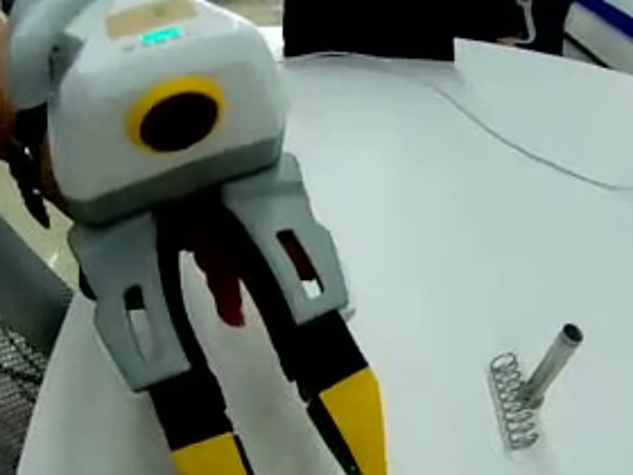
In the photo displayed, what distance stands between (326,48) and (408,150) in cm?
24.2

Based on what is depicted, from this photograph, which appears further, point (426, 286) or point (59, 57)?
point (426, 286)

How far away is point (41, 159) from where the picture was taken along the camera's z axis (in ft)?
0.615

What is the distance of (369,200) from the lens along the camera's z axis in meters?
0.352

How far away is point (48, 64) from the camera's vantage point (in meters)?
0.117

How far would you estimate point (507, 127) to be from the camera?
0.460m

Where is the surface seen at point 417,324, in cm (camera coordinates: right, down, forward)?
(5.8, 4.9, 26.5)

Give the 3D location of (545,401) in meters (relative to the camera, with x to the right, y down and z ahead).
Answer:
(0.125, 0.086, 0.226)

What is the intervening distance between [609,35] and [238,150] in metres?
3.845

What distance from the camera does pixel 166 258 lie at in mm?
165

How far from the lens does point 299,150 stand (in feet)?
1.324

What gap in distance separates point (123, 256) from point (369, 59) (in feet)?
1.655

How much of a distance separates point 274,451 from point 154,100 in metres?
0.164

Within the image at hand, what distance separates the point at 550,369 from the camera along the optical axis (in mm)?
203

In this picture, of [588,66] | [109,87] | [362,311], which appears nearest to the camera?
[109,87]

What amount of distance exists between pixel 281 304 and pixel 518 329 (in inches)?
6.80

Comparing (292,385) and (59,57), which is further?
(292,385)

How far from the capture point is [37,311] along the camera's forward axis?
0.845 feet

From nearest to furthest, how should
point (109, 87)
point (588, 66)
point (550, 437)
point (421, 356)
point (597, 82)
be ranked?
point (109, 87), point (550, 437), point (421, 356), point (597, 82), point (588, 66)

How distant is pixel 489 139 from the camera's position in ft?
1.431

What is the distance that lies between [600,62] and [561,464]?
3.838 m

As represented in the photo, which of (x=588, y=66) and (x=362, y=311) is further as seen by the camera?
(x=588, y=66)

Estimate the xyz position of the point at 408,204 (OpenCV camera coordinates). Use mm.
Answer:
(67, -25, 350)
